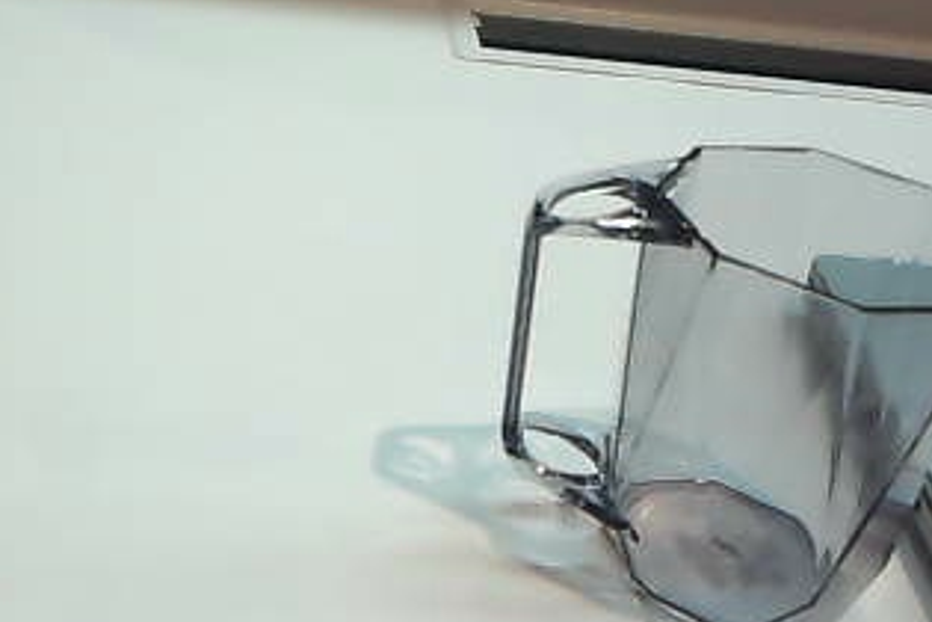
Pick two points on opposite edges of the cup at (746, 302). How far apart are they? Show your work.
Physical span ≈ 11.6 cm
Edges: (629, 572), (812, 151)
Span in the image = √((812 - 629)² + (572 - 151)²) = 459 px
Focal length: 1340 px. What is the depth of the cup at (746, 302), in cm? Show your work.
Distance = focal length · physical span / span in the image = 1340 · 11.6 / 459 = 33.9 cm
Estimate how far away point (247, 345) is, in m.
0.43
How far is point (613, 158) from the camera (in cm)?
58.0
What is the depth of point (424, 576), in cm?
34.3
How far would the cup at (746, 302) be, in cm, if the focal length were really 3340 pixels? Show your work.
Distance = focal length · physical span / span in the image = 3340 · 11.6 / 459 = 84.4 cm
